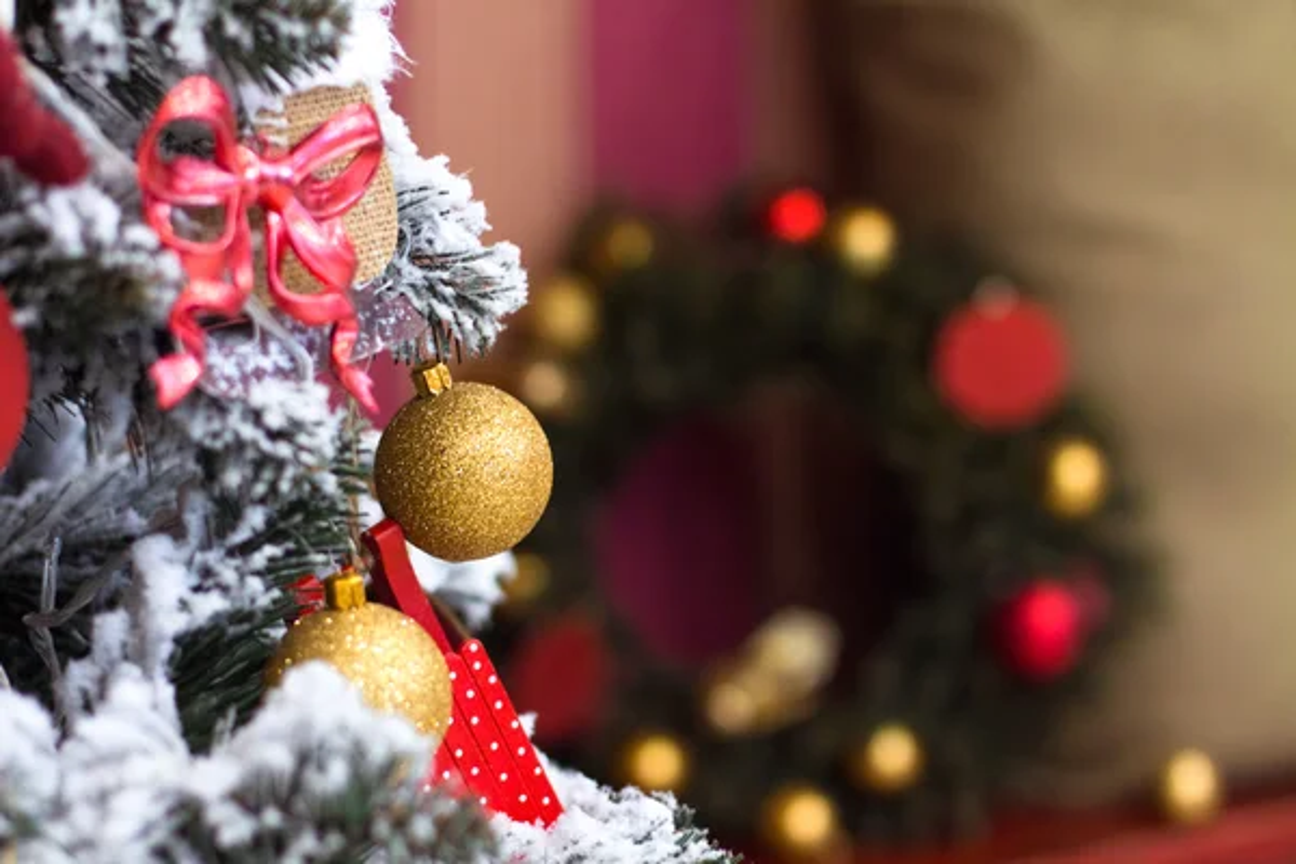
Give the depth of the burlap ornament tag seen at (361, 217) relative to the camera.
30.0 inches

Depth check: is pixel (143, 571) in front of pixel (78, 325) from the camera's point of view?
Nope

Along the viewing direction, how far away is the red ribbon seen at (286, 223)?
28.9 inches

